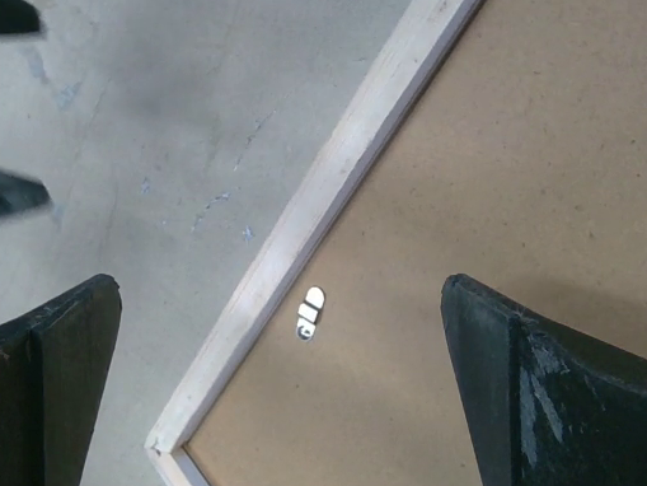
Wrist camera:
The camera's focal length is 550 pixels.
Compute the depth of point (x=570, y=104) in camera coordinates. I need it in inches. Approximately 6.5 inches.
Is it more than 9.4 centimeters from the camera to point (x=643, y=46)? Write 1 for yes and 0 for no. 1
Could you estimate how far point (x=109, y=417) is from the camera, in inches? Estimated at 12.2 inches.
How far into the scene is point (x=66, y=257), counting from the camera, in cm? It's roughly 32.1 centimeters from the lens.
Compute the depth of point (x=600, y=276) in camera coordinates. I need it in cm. Looks like 16.5 centimeters.
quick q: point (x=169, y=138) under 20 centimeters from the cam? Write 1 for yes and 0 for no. 0
